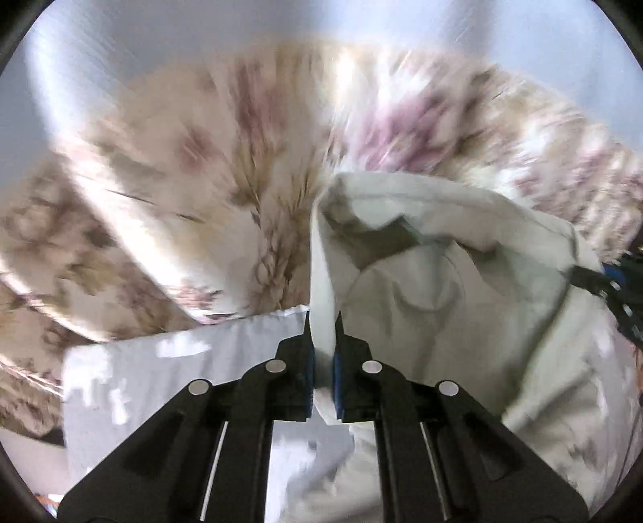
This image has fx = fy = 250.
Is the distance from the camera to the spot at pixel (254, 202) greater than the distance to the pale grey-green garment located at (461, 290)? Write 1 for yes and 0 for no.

1

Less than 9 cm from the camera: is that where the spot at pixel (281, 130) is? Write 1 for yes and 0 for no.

0

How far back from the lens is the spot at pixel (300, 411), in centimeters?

It's roughly 6.5 cm from the lens.

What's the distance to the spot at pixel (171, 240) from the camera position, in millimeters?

It's about 156 mm away.

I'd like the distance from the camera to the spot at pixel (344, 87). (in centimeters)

19.2 cm or so.

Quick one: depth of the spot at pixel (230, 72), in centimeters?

Its depth is about 13.3 cm.

